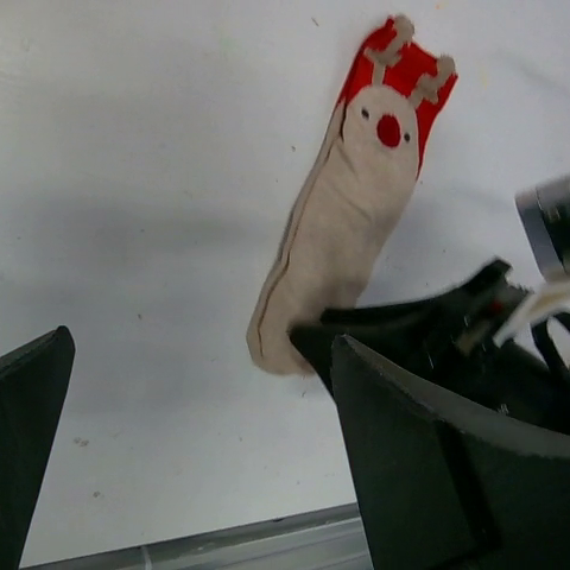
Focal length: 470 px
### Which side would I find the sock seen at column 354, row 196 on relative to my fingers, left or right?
Right, as far as I can tell.

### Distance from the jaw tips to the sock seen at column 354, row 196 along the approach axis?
I'd say 179 mm.

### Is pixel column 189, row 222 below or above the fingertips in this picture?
In the picture, pixel column 189, row 222 is above the fingertips.

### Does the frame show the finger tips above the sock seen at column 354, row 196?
No.

